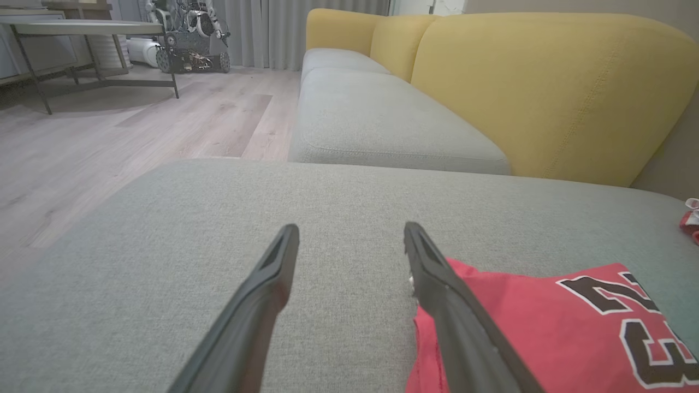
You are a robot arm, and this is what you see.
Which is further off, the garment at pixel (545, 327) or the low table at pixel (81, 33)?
the low table
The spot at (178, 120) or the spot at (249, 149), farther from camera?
the spot at (178, 120)
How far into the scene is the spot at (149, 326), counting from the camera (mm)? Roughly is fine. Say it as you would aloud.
one hundred ninety-one millimetres
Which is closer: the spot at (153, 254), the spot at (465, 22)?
the spot at (153, 254)
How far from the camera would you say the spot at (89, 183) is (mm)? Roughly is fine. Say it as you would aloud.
nine hundred fifty-one millimetres
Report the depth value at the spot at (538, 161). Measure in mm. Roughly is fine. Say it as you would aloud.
six hundred sixty-one millimetres
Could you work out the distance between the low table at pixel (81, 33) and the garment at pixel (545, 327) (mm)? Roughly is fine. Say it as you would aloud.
two thousand two hundred millimetres
